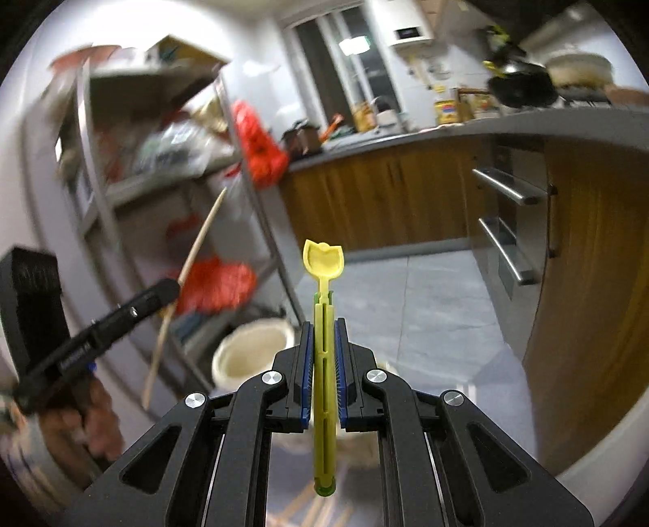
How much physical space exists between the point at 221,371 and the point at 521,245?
740 mm

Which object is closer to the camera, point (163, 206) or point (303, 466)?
point (303, 466)

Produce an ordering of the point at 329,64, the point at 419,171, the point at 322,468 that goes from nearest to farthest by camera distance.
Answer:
the point at 322,468, the point at 419,171, the point at 329,64

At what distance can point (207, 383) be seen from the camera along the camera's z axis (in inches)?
22.92

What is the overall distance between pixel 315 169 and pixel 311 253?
5.016ft

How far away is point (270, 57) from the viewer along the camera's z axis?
156.8cm

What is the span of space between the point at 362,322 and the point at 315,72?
2.117m

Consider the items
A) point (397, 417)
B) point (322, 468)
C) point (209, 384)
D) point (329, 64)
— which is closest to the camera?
point (397, 417)

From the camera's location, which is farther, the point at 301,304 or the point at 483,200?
the point at 301,304

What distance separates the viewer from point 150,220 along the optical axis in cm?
79.9

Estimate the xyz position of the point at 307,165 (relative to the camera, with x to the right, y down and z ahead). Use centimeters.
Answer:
(-11.4, -64.0, 155.1)

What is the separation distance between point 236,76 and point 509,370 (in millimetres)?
1999

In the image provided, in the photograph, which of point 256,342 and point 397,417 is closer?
point 397,417

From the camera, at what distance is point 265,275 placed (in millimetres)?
892

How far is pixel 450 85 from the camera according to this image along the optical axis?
1.376 meters

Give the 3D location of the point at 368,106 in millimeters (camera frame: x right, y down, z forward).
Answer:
(363, -1306, 1770)

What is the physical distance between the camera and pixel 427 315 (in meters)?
1.095

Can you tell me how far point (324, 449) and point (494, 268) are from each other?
105.5 centimetres

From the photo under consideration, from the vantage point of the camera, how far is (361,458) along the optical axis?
0.496 ft

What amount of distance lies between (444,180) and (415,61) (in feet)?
3.535

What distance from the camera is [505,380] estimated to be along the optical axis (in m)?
0.214

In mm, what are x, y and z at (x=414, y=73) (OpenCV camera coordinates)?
(695, -1482, 1443)

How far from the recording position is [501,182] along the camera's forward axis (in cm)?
54.3
